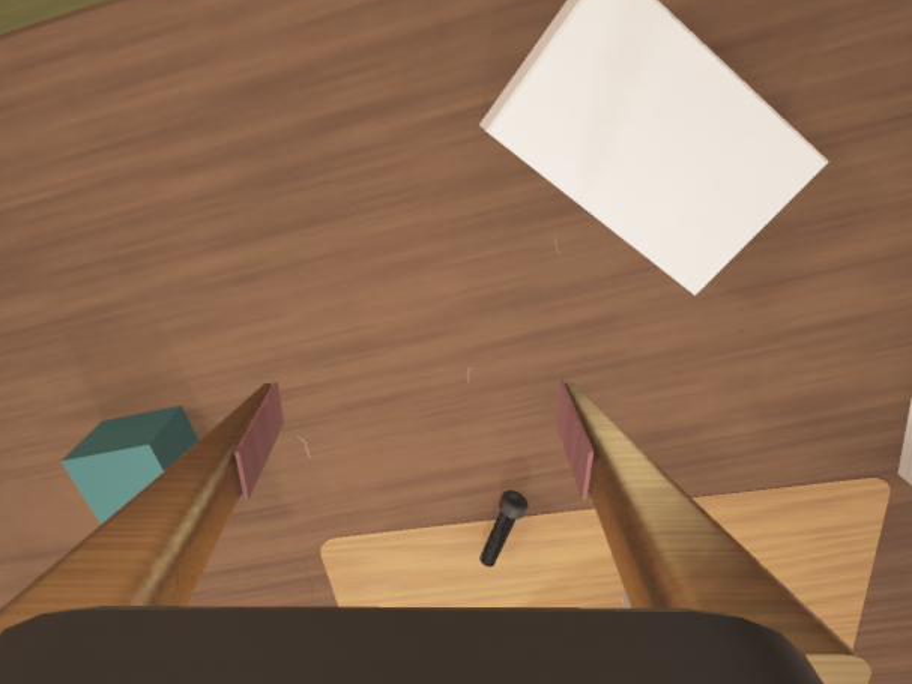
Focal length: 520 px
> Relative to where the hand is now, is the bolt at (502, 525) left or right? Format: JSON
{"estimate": "right"}
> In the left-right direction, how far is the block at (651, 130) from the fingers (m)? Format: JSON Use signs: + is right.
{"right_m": 0.065}
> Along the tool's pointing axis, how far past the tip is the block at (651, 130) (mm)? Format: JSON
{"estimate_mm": 33}
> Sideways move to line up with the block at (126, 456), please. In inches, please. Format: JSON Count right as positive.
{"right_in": -4.5}
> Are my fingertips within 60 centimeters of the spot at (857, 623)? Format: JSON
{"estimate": true}
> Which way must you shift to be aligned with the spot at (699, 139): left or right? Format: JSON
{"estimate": "right"}
